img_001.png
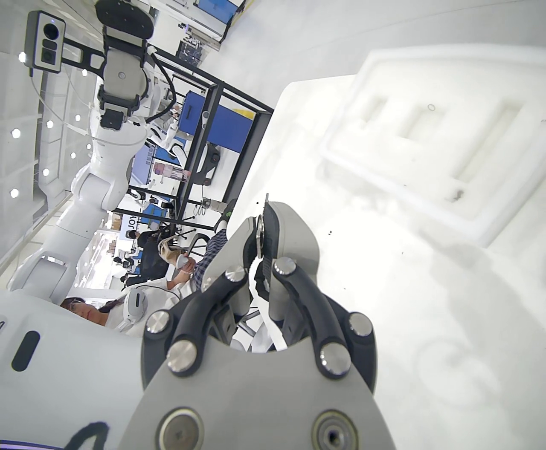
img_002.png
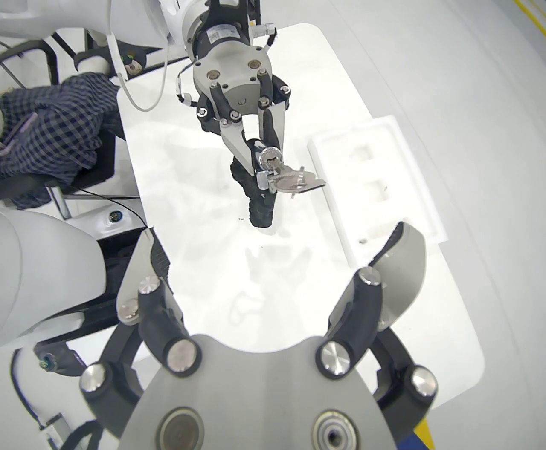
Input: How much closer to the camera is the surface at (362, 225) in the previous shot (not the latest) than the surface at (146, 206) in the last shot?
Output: 12.9 cm.
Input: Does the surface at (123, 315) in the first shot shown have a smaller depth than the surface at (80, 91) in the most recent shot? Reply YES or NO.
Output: NO.
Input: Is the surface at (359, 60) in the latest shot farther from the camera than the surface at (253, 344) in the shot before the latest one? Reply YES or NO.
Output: YES.
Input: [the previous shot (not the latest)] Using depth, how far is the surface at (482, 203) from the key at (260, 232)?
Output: 24.7 cm.
